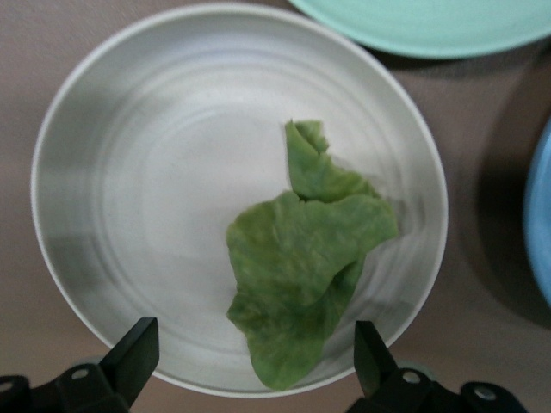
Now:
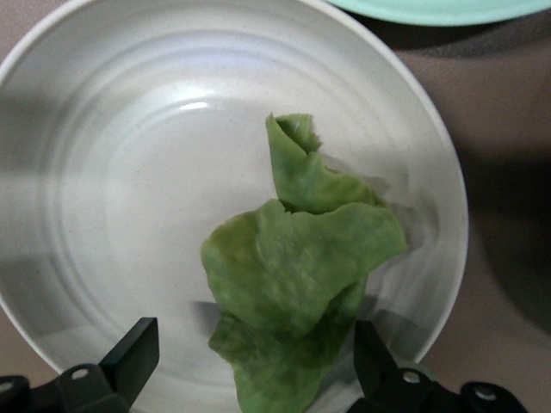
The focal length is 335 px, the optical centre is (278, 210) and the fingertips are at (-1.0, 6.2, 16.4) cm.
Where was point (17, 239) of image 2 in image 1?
[66, 221]
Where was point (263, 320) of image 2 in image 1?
[276, 292]
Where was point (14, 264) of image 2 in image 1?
[62, 242]
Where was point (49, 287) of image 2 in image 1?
[89, 262]
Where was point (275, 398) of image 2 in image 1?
[285, 360]
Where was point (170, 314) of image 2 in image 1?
[193, 289]
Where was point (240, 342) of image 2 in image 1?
[255, 313]
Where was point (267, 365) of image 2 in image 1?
[278, 331]
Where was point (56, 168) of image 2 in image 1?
[101, 160]
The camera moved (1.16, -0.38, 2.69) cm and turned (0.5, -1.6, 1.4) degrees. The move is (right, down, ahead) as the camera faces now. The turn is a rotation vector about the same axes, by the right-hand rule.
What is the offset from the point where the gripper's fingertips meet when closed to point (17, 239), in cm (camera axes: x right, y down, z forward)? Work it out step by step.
Match in image 1: (66, 221)
Lens distortion: small
With the camera's turn undone = (66, 221) rotated by (-0.5, 1.6, -1.4) degrees = (79, 229)
Shift in x = 79 - 17 = 62 px
Pixels from centre = 79 - 278 = -199 px
Depth = (focal length * move right - pixels from centre * move ahead) / shift = (335 * 1.16 - (-199) * 2.69) / 62 = (388.6 - (-535.31)) / 62 = 923.91 / 62 = 14.9 cm
Right of the camera = (x - centre x) * depth / focal length = (17 - 278) * 14.9 / 335 = -11.6 cm
Down from the camera = (y - centre y) * depth / focal length = (239 - 210) * 14.9 / 335 = 1.3 cm
Offset = (right, down, depth) - fingertips = (-11.6, 1.3, 14.9) - (-1.0, 6.2, 16.4) = (-10.6, -4.9, -1.5) cm
Between the fingers? no
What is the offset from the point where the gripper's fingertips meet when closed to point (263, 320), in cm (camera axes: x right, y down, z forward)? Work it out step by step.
Match in image 1: (276, 292)
Lens distortion: small
With the camera's turn undone = (276, 292) rotated by (-0.5, 1.6, -1.4) degrees = (287, 295)
Shift in y = 295 - 320 = -25 px
Pixels from centre = 295 - 210 = 85 px
Depth = (focal length * move down - pixels from centre * move ahead) / shift = (335 * (-0.38) - 85 * 2.69) / (-25) = (-127.3 - 228.65) / (-25) = -355.95 / (-25) = 14.2 cm
Right of the camera = (x - centre x) * depth / focal length = (263 - 278) * 14.2 / 335 = -0.6 cm
Down from the camera = (y - centre y) * depth / focal length = (320 - 210) * 14.2 / 335 = 4.7 cm
Offset = (right, down, depth) - fingertips = (-0.6, 4.7, 14.2) - (-1.0, 6.2, 16.4) = (0.4, -1.5, -2.2) cm
Between the fingers? maybe
